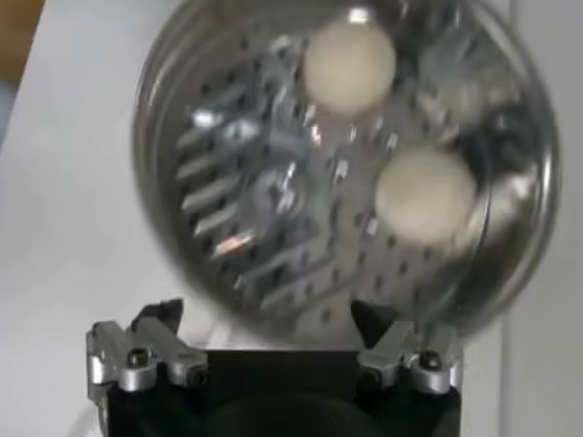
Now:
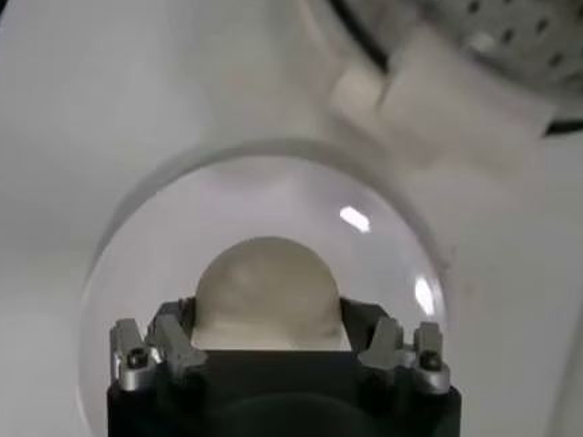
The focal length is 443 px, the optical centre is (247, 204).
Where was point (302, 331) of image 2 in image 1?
out of view
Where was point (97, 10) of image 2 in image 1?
[37, 268]
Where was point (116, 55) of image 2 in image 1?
[56, 302]
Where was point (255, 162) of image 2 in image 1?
hidden
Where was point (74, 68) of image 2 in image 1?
[23, 319]
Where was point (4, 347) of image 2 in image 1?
out of view
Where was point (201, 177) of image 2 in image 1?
hidden
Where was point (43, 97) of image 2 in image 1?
[0, 349]
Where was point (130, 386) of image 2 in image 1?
on the gripper
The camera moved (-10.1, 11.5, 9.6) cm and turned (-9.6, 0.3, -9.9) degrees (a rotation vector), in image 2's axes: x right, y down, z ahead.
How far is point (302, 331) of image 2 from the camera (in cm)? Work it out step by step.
Match in image 1: out of view, so can't triangulate
Estimated depth: about 20.8 cm
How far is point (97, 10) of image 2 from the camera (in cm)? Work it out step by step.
Match in image 1: (37, 268)
Lens distortion: small
With the camera's turn undone = (37, 268) rotated by (9.6, -0.3, 9.9) degrees = (33, 157)
Disparity in y = 157 - 10 = 147 px
Pixels from centre = 157 - 204 = -47 px
Depth = (focal length * move down - pixels from centre * move ahead) / disparity = (443 * 11.5 - (-47) * 9.6) / 147 = (5094.5 - (-451.2)) / 147 = 5545.7 / 147 = 37.7 cm
